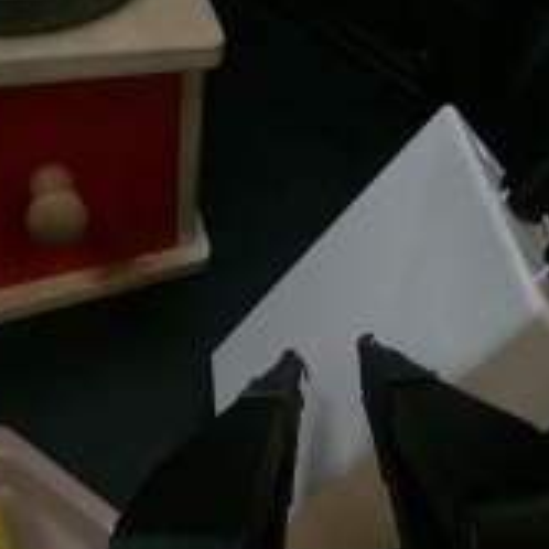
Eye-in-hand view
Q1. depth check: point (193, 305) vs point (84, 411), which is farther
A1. point (193, 305)

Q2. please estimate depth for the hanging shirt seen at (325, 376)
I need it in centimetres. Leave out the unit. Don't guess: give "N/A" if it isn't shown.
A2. N/A

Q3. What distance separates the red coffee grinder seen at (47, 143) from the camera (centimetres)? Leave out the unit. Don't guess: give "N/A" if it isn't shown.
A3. 22.6

